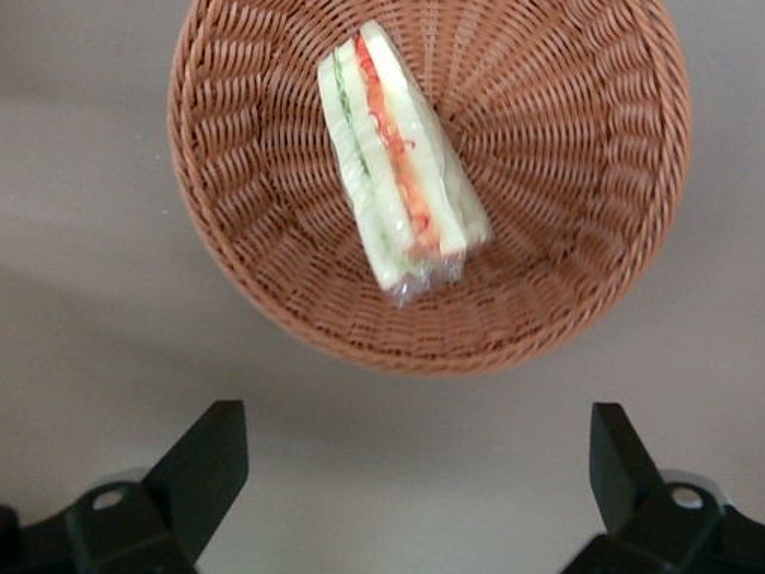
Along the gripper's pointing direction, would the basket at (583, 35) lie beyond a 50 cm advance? no
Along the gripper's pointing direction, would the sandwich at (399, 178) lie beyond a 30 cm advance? no
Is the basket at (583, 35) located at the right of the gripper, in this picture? yes
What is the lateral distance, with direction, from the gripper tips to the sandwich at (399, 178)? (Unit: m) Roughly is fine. left by 0.02
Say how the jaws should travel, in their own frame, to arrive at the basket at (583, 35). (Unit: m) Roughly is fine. right by 0.08 / up by 0.13 / forward by 0.21
